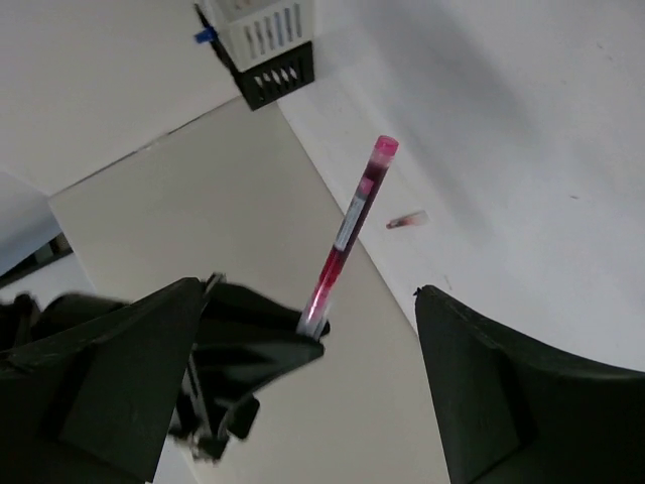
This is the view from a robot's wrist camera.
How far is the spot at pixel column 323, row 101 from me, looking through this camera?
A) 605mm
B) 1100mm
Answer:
A)
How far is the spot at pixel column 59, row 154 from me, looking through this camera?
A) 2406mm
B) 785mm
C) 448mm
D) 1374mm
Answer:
B)
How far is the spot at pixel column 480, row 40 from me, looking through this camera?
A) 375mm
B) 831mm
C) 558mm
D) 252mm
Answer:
D)
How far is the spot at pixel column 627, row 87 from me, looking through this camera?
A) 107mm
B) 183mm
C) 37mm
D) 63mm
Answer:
B)
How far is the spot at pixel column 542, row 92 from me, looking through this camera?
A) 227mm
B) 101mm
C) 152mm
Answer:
A)
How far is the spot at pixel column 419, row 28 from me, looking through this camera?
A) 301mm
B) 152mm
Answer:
A)
